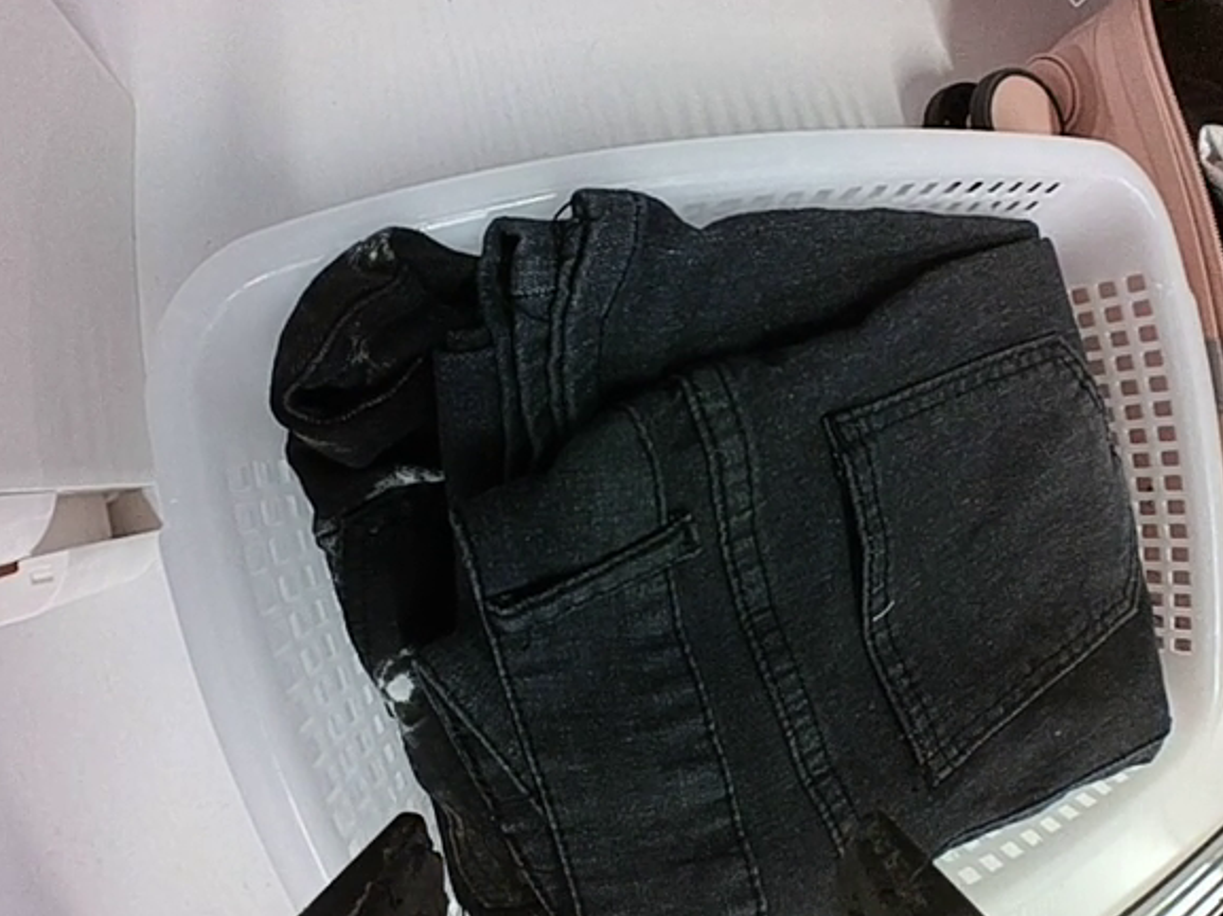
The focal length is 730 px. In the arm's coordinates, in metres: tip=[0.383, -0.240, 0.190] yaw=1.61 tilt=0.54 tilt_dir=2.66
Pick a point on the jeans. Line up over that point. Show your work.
Jeans: at (725, 531)
Spot straight below the gripper: (539, 685)
Gap right in the picture: about 0.050 m
Gap up in the picture: about 0.042 m
Picture right, in the arm's axes = (cos(yaw), sin(yaw)) = (cos(1.61), sin(1.61)) = (-0.039, 0.999)
Picture up, in the arm's axes = (-sin(yaw), cos(yaw)) = (-0.999, -0.039)
Move = gap right * picture right + gap up * picture up = 0.050 * (-0.039, 0.999) + 0.042 * (-0.999, -0.039) = (-0.044, 0.048) m
New position = tip + move = (0.383, -0.240) + (-0.044, 0.048) = (0.339, -0.192) m
Length of the move = sqrt((-0.044)^2 + 0.048^2) = 0.065 m
Lined up before the move (within 0.02 m)? 0.065 >= 0.02, so no
